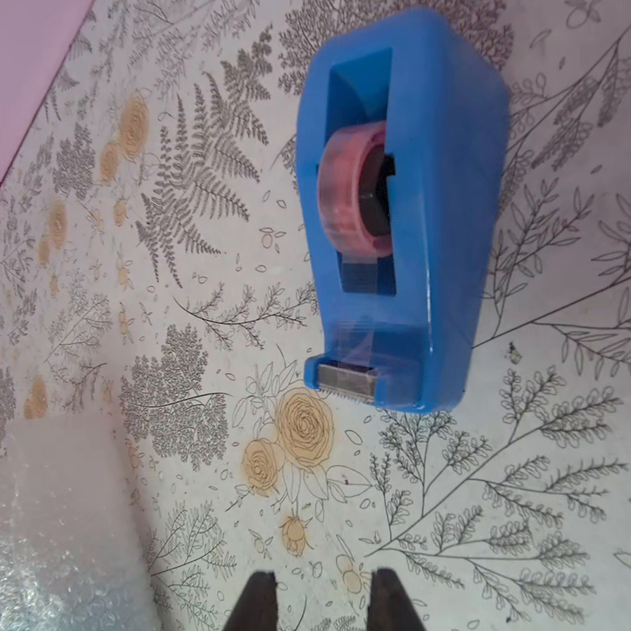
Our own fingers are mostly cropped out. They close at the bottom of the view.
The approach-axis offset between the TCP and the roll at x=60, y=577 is 0.127 m.
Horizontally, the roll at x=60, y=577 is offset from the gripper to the left.
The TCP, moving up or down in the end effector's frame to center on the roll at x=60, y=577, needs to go 0.159 m down.
